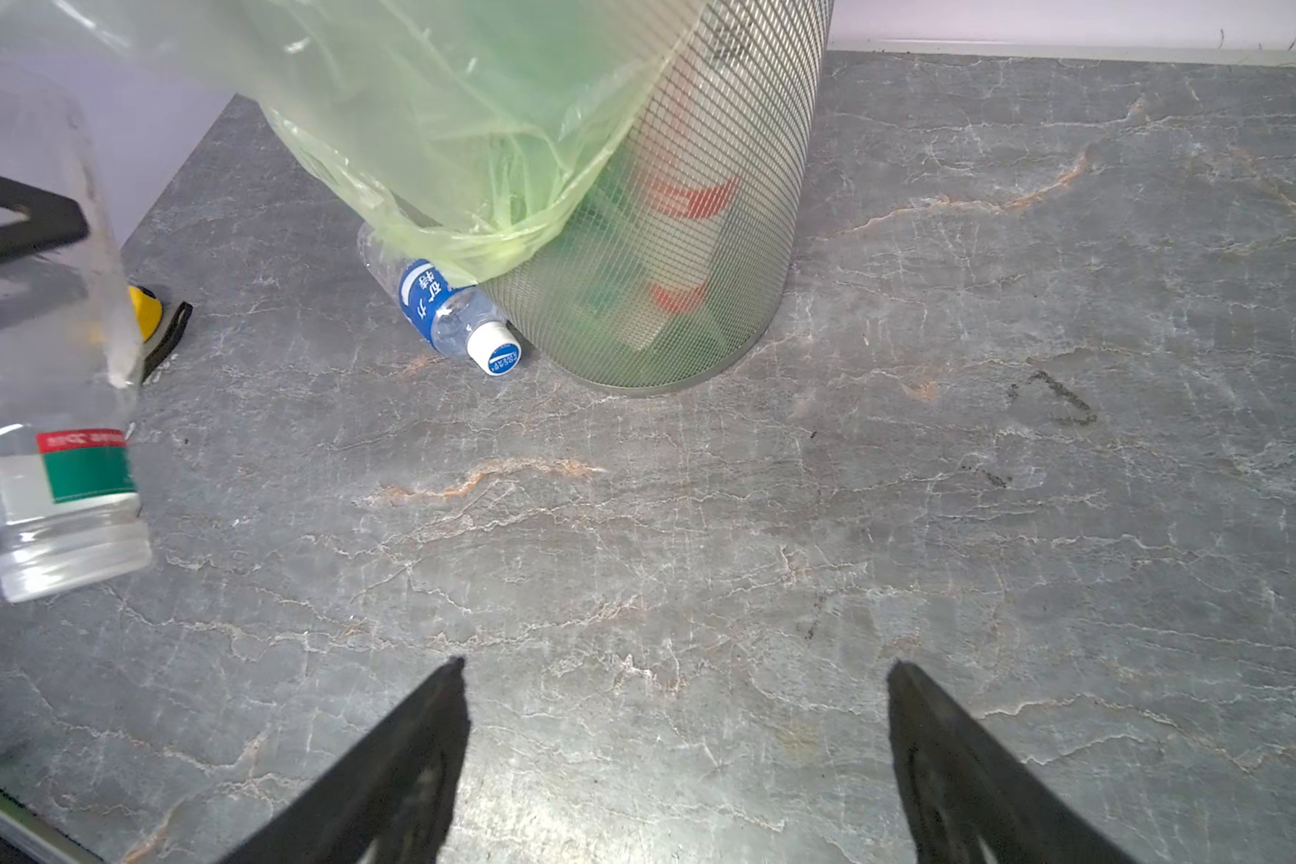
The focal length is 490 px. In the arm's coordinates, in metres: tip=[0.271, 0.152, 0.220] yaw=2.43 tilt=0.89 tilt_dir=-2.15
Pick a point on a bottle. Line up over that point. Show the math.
Bottle: at (458, 319)
Going straight down, the gripper lands at: (740, 667)
Offset right in the picture ≈ -0.185 m
Offset up in the picture ≈ 0.207 m
Picture right, in the arm's axes = (cos(yaw), sin(yaw)) = (cos(2.43), sin(2.43)) = (-0.757, 0.653)
Picture up, in the arm's axes = (-sin(yaw), cos(yaw)) = (-0.653, -0.757)
Move = offset right * picture right + offset up * picture up = -0.185 * (-0.757, 0.653) + 0.207 * (-0.653, -0.757) = (0.005, -0.278) m
Goal = tip + move = (0.271, 0.152) + (0.005, -0.278) = (0.276, -0.126) m
Distance to move = sqrt(0.005^2 + (-0.278)^2) = 0.278 m
Lined up already (within 0.02 m)? 0.278 >= 0.02, so no
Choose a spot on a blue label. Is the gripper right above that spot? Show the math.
Blue label: at (506, 356)
Going straight down, the gripper lands at: (740, 667)
Offset right in the picture ≈ -0.156 m
Offset up in the picture ≈ 0.189 m
Picture right, in the arm's axes = (cos(yaw), sin(yaw)) = (cos(2.43), sin(2.43)) = (-0.757, 0.653)
Picture up, in the arm's axes = (-sin(yaw), cos(yaw)) = (-0.653, -0.757)
Move = offset right * picture right + offset up * picture up = -0.156 * (-0.757, 0.653) + 0.189 * (-0.653, -0.757) = (-0.005, -0.245) m
Goal = tip + move = (0.271, 0.152) + (-0.005, -0.245) = (0.266, -0.093) m
Distance to move = sqrt((-0.005)^2 + (-0.245)^2) = 0.245 m
Lined up (within 0.02 m)? 0.245 >= 0.02, so no
